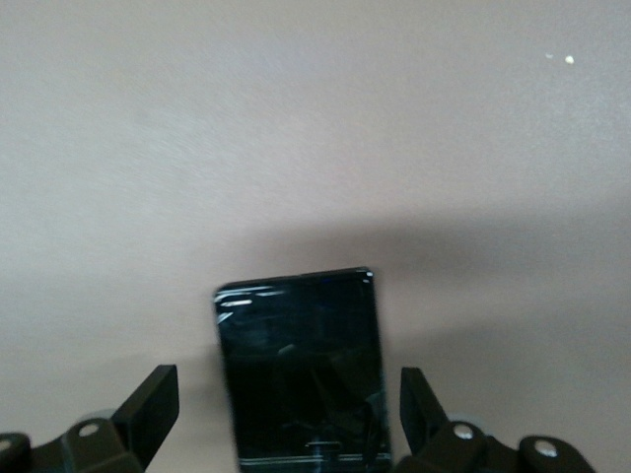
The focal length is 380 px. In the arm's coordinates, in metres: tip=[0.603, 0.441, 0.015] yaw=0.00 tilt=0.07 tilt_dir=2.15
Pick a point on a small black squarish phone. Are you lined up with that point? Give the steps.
Small black squarish phone: at (301, 347)
Spot straight below the gripper: (294, 369)
Offset right in the picture ≈ 0.003 m
Offset up in the picture ≈ 0.010 m
Picture right, in the arm's axes = (cos(yaw), sin(yaw)) = (cos(0.00), sin(0.00)) = (1.000, 0.000)
Picture up, in the arm's axes = (-sin(yaw), cos(yaw)) = (0.000, 1.000)
Move = offset right * picture right + offset up * picture up = 0.003 * (1.000, 0.000) + 0.010 * (0.000, 1.000) = (0.003, 0.010) m
Goal = tip + move = (0.603, 0.441) + (0.003, 0.010) = (0.606, 0.451) m
Length of the move = sqrt(0.003^2 + 0.010^2) = 0.010 m
Lined up (within 0.02 m)? 0.010 < 0.02, so yes
